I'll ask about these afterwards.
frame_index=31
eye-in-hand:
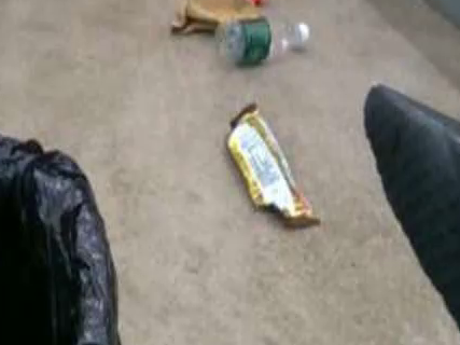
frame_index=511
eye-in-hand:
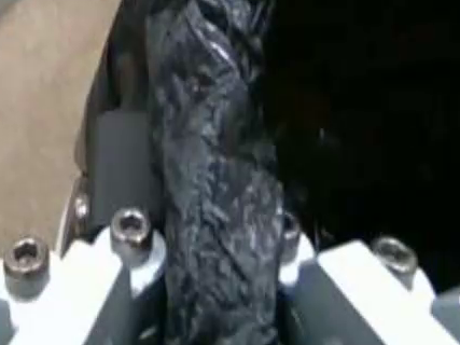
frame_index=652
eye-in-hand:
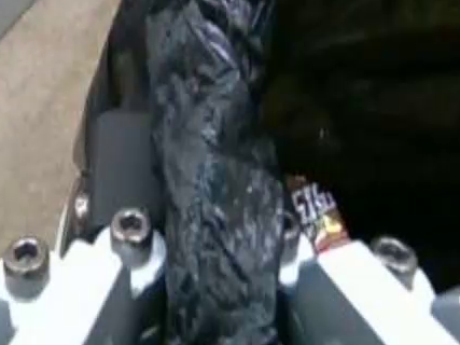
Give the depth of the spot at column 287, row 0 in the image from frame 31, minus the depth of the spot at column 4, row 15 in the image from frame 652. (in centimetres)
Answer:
52.7 centimeters
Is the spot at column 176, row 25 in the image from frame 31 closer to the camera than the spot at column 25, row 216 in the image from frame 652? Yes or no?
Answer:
No
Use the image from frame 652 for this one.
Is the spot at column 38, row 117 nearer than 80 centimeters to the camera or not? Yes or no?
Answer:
Yes
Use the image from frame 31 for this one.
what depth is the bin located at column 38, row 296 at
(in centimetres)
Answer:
30.6 centimeters
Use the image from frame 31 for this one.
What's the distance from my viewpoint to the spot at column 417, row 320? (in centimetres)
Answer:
62.0 centimeters
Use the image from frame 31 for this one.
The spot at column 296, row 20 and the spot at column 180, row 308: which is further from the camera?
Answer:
The spot at column 296, row 20
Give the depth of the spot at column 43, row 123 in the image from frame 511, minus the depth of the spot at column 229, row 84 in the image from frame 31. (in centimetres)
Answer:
-32.6 centimeters
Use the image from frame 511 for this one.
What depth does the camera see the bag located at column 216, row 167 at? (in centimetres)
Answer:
9.9 centimeters
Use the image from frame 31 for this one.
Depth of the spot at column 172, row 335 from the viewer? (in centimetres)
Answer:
57.4 centimeters
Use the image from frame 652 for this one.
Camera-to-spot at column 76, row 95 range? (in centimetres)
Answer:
67.0 centimeters
